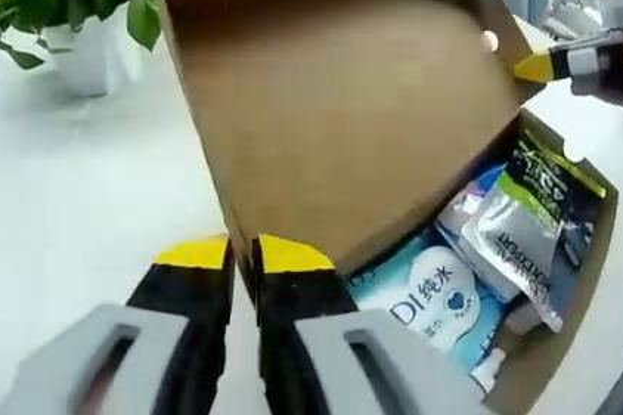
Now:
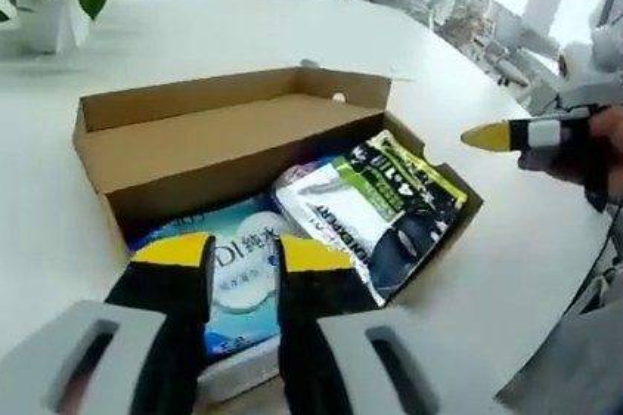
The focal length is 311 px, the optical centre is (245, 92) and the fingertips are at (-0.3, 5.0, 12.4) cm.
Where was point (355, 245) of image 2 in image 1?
[536, 270]
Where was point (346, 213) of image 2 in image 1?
[522, 236]
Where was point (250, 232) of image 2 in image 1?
[423, 277]
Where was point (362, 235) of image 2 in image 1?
[539, 257]
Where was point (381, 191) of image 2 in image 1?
[543, 202]
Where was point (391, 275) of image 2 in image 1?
[563, 292]
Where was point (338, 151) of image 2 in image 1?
[494, 165]
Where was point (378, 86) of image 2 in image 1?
[508, 80]
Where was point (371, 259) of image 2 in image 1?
[549, 280]
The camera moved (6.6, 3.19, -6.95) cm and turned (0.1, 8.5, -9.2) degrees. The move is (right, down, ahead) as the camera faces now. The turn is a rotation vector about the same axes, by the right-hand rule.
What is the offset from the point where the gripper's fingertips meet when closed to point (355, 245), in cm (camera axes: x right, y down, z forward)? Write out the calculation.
Same point in image 1: (536, 270)
Lens distortion: too large to triangulate
Depth ≈ 19.6 cm
Right of the camera ≈ 8.0 cm
Down from the camera ≈ 11.1 cm
Offset = (right, down, depth) - fingertips = (8.0, 11.1, 19.6) - (-0.3, 5.0, 12.4) = (8.3, 6.1, 7.2) cm
Would closing now pinch that exact spot? no
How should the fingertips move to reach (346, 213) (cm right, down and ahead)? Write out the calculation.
Same point in image 1: (522, 236)
Lens distortion: too large to triangulate
Depth ≈ 21.6 cm
Right of the camera ≈ 7.7 cm
Down from the camera ≈ 9.2 cm
Offset = (right, down, depth) - fingertips = (7.7, 9.2, 21.6) - (-0.3, 5.0, 12.4) = (8.0, 4.2, 9.2) cm
Would closing now pinch that exact spot? no
